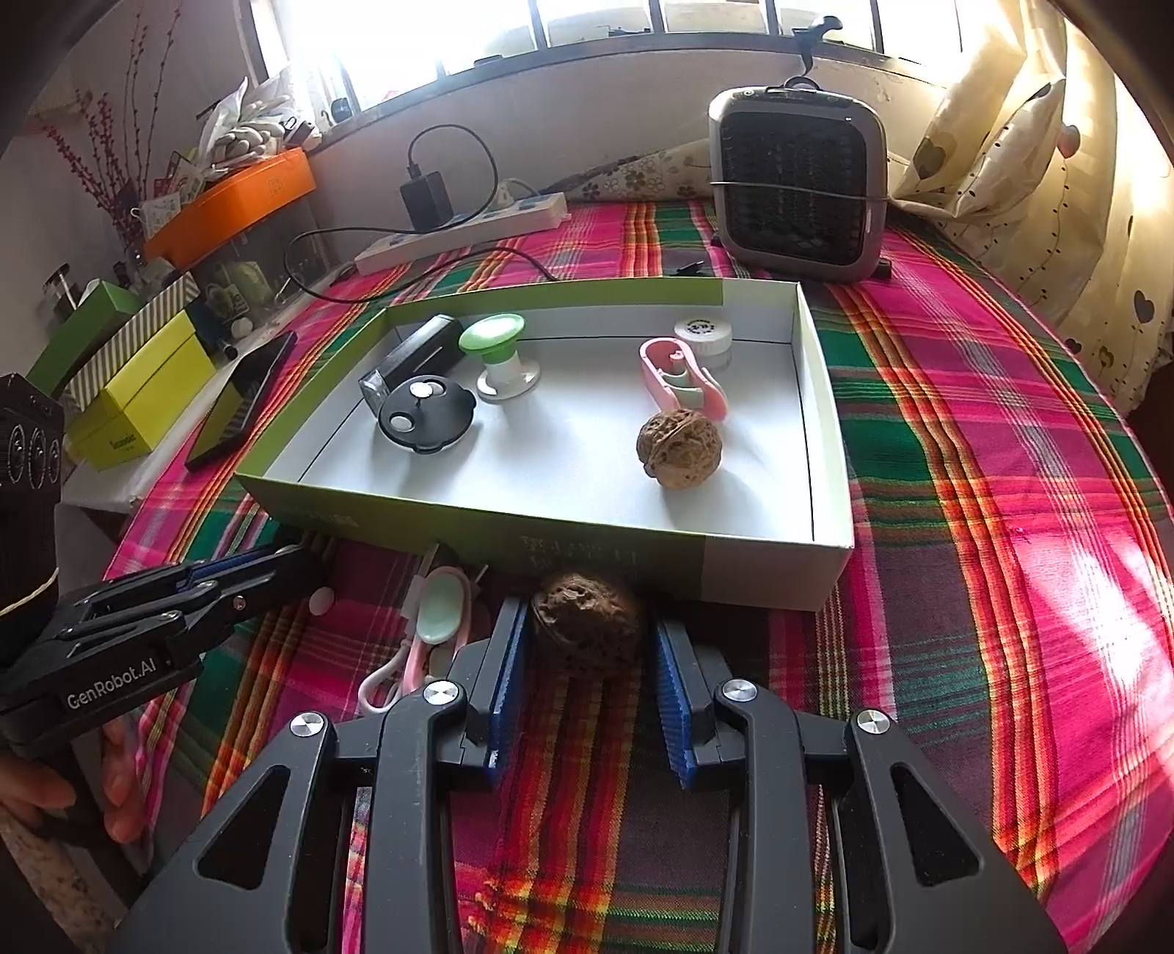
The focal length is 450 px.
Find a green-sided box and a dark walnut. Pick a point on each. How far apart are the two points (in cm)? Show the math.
Green-sided box: at (764, 573), depth ≈ 11.0 cm
Dark walnut: at (588, 617), depth ≈ 10.6 cm
Difference across the image ≈ 4.7 cm
Depth difference = 11.0 - 10.6 = 0.4 cm
Total distance = √(difference across the image² + depth difference²) = √(4.7² + 0.4²) = 4.7 cm
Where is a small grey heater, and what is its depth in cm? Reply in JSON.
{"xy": [800, 184], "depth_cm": 20.6}
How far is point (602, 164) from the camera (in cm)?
44.4
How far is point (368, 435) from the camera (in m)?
0.22
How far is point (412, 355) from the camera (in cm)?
21.3
